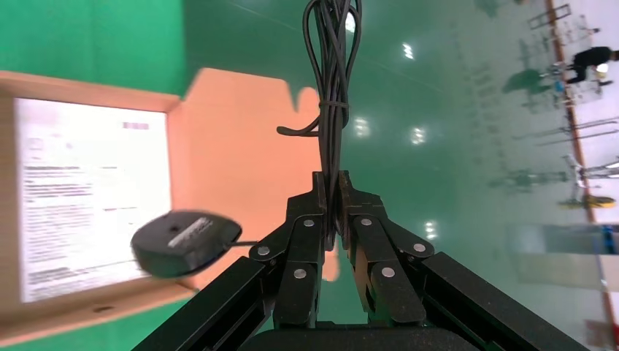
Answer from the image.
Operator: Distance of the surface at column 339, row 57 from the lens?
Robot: ~13.1 cm
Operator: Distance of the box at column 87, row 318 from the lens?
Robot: ~32.6 cm
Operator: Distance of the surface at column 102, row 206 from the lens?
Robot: ~38.2 cm
